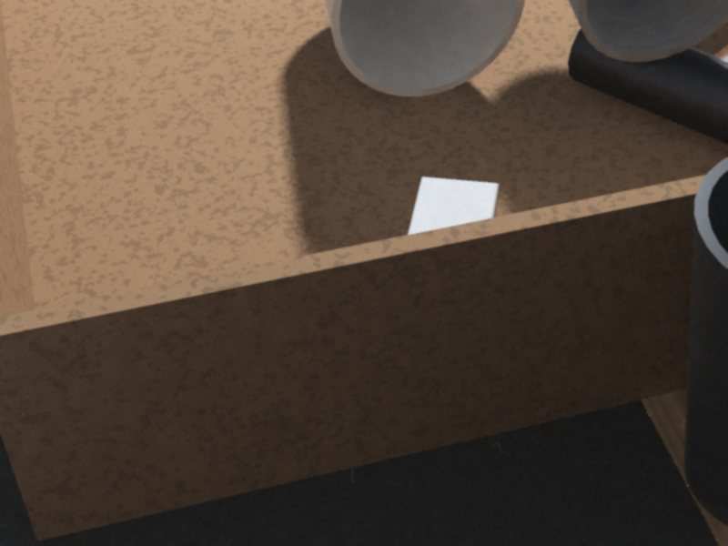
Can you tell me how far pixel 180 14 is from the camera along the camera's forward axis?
1.740ft

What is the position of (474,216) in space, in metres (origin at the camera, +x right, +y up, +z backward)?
(0.033, 0.017, -0.376)

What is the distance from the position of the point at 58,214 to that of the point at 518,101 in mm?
176

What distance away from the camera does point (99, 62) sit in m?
0.50

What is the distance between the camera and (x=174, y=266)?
0.41 metres

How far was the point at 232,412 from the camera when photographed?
12.60 inches

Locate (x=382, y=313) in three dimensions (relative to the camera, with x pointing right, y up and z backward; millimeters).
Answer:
(5, -10, -311)

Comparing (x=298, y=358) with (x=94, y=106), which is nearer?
(x=298, y=358)

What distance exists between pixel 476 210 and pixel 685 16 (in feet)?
0.43

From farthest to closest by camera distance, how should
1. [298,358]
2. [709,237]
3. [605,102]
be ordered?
[605,102] → [298,358] → [709,237]

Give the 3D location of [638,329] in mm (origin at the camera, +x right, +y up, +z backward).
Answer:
(75, -16, -342)

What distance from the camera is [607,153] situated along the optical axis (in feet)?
1.47

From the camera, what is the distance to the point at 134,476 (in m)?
0.33

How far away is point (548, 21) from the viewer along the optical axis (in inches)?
20.34

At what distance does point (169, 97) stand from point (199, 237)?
0.286ft

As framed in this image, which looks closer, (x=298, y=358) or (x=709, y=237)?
(x=709, y=237)

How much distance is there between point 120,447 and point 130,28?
255mm

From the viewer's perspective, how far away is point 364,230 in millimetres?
419

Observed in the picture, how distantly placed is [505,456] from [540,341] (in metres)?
0.04

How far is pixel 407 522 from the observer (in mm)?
333

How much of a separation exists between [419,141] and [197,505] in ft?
0.57

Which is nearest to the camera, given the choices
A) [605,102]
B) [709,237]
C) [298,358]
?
[709,237]
